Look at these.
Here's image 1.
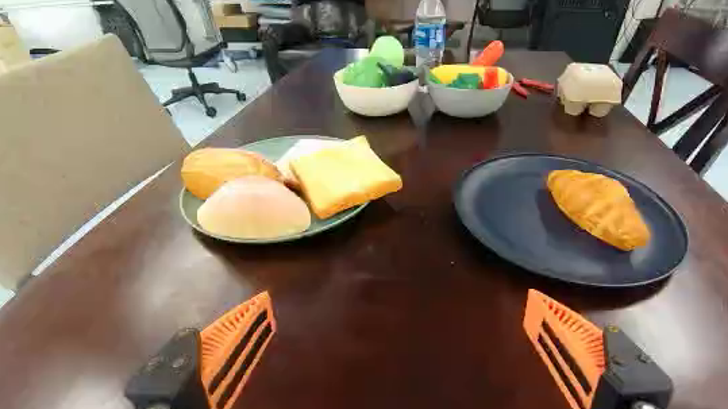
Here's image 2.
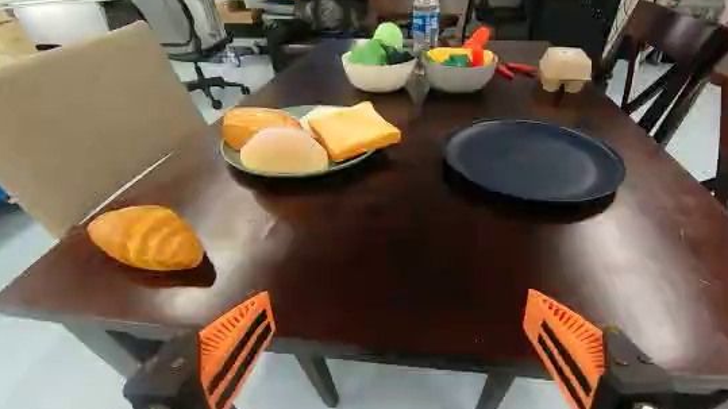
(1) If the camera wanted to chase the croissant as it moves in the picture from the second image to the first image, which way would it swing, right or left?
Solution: right
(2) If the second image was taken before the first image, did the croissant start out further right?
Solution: no
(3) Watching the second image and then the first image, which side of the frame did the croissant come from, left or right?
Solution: left
